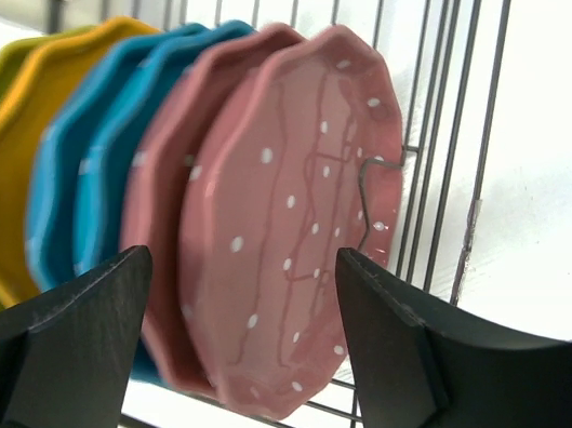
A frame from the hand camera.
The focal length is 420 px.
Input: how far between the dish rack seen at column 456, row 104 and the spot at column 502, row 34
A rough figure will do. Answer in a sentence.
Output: distance from the dish rack seen at column 456, row 104 to the spot at column 502, row 34 is roughly 5 centimeters
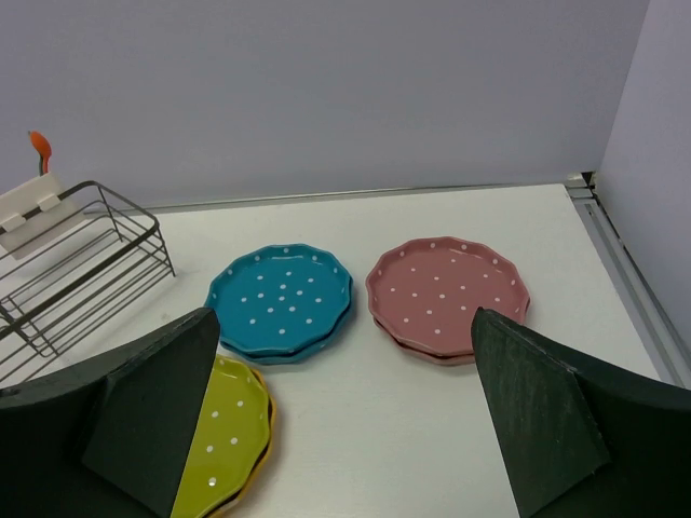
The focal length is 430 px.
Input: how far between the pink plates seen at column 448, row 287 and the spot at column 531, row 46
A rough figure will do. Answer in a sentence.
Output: distance from the pink plates seen at column 448, row 287 to the spot at column 531, row 46 is roughly 35 centimeters
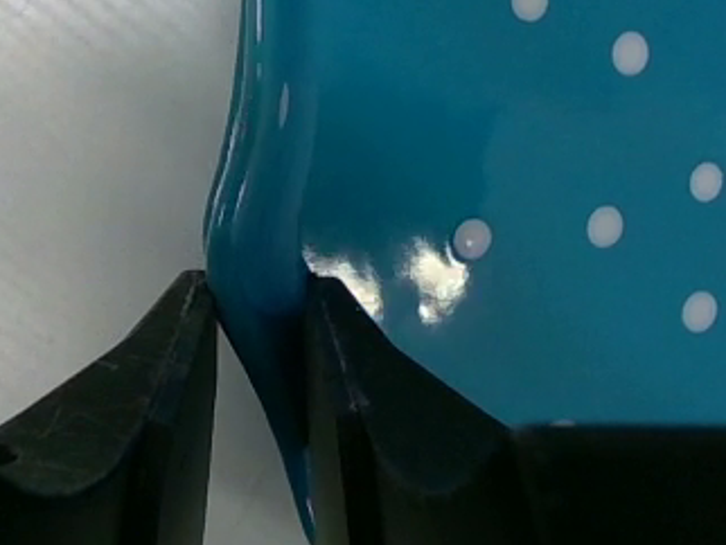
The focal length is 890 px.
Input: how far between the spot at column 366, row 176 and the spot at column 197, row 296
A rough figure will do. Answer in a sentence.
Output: distance from the spot at column 366, row 176 to the spot at column 197, row 296 is roughly 4 centimeters
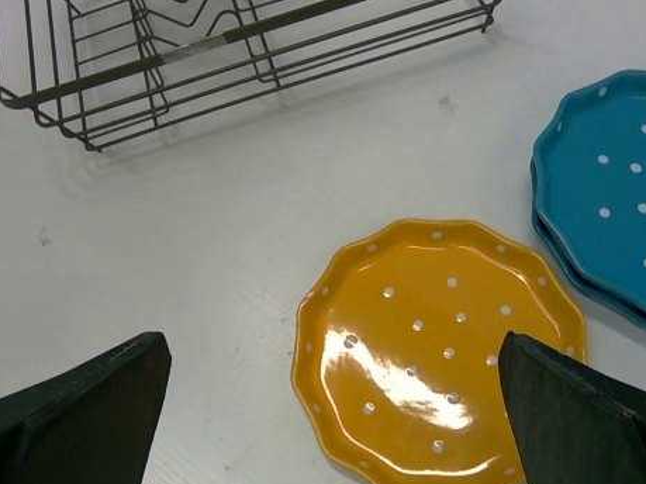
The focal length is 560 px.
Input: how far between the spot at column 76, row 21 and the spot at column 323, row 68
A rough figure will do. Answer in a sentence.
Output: distance from the spot at column 76, row 21 to the spot at column 323, row 68 is roughly 26 centimeters
